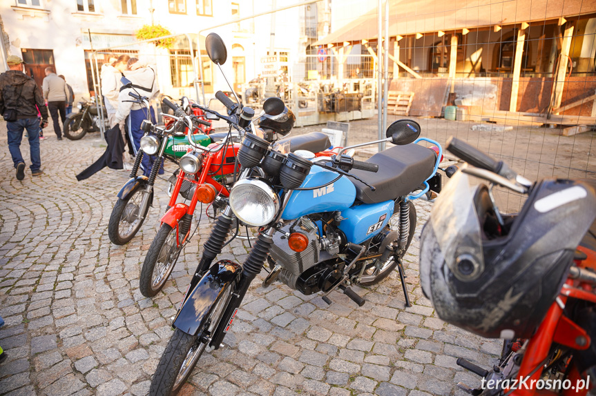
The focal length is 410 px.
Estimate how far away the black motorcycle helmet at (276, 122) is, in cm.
236.1
